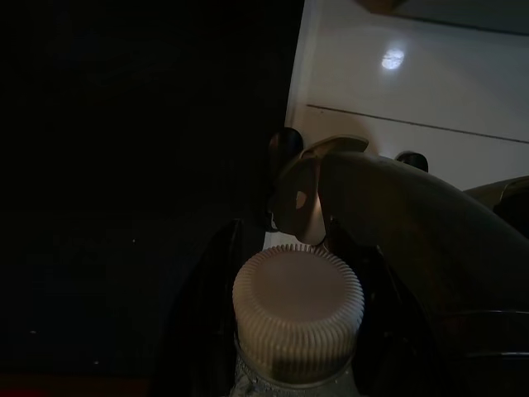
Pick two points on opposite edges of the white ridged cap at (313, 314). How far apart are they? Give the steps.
Actual size ≈ 2.6 cm
Opposite edges: (235, 314), (362, 314)
Size in the image = 362 − 235 = 127 px
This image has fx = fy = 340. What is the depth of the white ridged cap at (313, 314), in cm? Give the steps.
Depth = focal length × actual size / size in the image = 340 × 2.6 / 127 = 7.0 cm
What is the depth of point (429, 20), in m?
0.58
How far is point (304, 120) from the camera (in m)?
0.59
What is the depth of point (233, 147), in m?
0.60
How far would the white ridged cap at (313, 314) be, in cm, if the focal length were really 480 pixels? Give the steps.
Depth = focal length × actual size / size in the image = 480 × 2.6 / 127 = 9.8 cm
